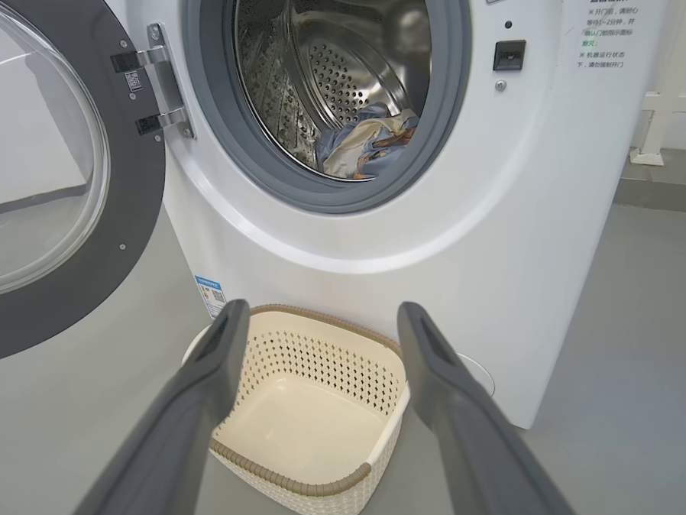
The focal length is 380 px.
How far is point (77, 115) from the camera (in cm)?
39.9
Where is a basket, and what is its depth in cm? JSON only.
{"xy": [306, 435], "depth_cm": 54.1}
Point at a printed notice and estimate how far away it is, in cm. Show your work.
Location: (612, 14)
Endpoints: (585, 27), (631, 36)
Span in pixels = sqrt((631 - 585)**2 + (36 - 27)**2) = 47 px
True span ~ 2.9 cm
Distance from the camera = focal length * true span / span in pixels = 380 * 2.9 / 47 = 23.4 cm
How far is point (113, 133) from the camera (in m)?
0.430
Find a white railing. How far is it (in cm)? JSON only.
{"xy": [666, 100], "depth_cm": 83.4}
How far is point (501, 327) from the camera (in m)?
0.410
